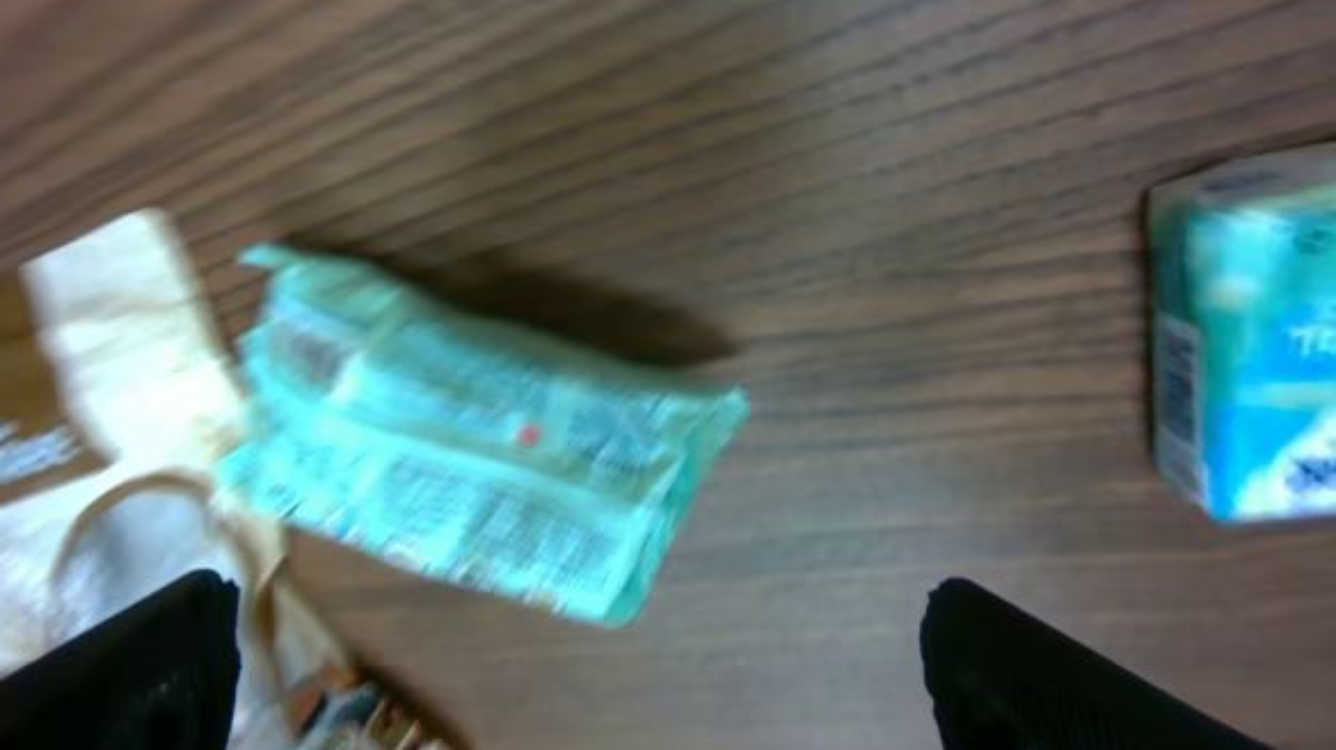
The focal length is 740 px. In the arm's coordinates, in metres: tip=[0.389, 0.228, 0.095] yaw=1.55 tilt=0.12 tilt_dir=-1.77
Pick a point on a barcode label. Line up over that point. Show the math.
Barcode label: at (1177, 360)
Where the gripper would land: (647, 316)
Error right in the image ≈ 0.119 m
Error up in the image ≈ 0.000 m
Image right, in the arm's axes = (cos(yaw), sin(yaw)) = (cos(1.55), sin(1.55)) = (0.021, 1.000)
Image up, in the arm's axes = (-sin(yaw), cos(yaw)) = (-1.000, 0.021)
Move = error right × image right + error up × image up = 0.119 × (0.021, 1.000) + 0.000 × (-1.000, 0.021) = (0.002, 0.119) m
Target = tip + move = (0.389, 0.228) + (0.002, 0.119) = (0.391, 0.347) m
Distance to move = √(0.002² + 0.119²) = 0.119 m
Lined up already (within 0.02 m)? 0.119 ≥ 0.02, so no
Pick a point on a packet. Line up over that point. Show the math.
Packet: at (495, 456)
Where the gripper would land: (647, 316)
Error right in the image ≈ -0.035 m
Error up in the image ≈ -0.030 m
Image right, in the arm's axes = (cos(yaw), sin(yaw)) = (cos(1.55), sin(1.55)) = (0.021, 1.000)
Image up, in the arm's axes = (-sin(yaw), cos(yaw)) = (-1.000, 0.021)
Move = error right × image right + error up × image up = -0.035 × (0.021, 1.000) + (-0.030) × (-1.000, 0.021) = (0.029, -0.036) m
Target = tip + move = (0.389, 0.228) + (0.029, -0.036) = (0.418, 0.192) m
Distance to move = √(0.029² + (-0.036)²) = 0.046 m
Lined up already (within 0.02 m)? 0.046 ≥ 0.02, so no
